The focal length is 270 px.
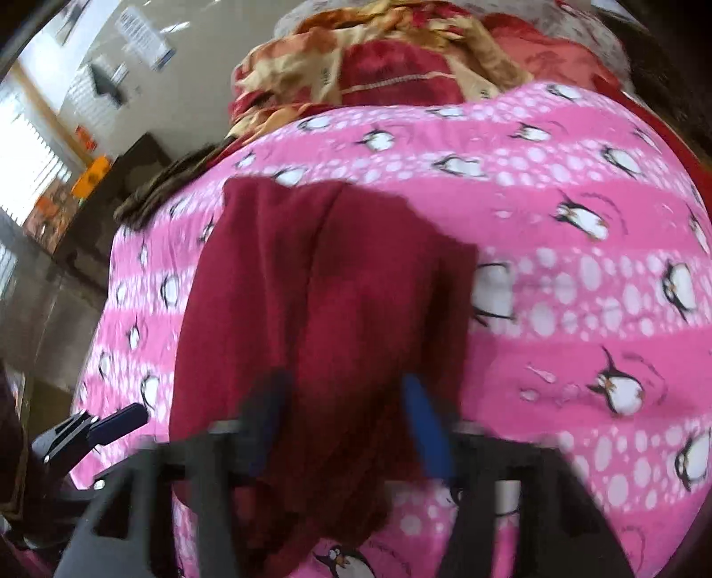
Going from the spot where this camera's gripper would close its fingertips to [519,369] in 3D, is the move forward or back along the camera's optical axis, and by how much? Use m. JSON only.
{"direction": "forward", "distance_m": 0.020}

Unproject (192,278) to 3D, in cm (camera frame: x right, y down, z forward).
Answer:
(-19.5, -3.2, 31.3)

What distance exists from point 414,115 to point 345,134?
9.6 cm

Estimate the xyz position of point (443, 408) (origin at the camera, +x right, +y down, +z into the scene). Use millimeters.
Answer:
(33, 35, 81)

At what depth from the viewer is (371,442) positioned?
0.407 feet

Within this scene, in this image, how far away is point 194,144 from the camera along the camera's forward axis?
4.121ft

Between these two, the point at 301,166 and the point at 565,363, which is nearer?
the point at 565,363

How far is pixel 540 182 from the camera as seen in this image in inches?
6.96

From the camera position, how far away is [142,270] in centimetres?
36.5

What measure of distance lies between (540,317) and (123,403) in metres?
0.508

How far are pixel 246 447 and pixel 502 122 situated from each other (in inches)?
15.14

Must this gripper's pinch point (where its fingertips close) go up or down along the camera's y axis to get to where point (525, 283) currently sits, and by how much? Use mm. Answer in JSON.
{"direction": "up", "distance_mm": 51}

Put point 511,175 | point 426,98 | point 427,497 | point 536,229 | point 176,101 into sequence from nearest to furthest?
point 427,497 → point 536,229 → point 511,175 → point 426,98 → point 176,101

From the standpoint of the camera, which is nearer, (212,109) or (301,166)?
(301,166)

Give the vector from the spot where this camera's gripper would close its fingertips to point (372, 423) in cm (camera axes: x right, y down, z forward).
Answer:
(1.3, 2.2, -0.4)

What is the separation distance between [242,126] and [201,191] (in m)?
0.201

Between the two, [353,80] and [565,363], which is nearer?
[565,363]

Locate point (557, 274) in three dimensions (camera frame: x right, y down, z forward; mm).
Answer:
(149, -21, 146)

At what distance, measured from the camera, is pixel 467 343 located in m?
0.154

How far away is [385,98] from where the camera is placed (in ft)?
1.545

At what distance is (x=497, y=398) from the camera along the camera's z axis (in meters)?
0.148

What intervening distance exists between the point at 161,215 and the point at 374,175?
347 millimetres

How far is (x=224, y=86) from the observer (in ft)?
3.009

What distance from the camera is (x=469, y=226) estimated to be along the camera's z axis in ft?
0.592

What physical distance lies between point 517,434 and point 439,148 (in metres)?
0.272

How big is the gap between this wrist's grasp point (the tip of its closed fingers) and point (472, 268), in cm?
10.6

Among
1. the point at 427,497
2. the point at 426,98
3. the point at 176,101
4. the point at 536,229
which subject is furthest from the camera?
the point at 176,101
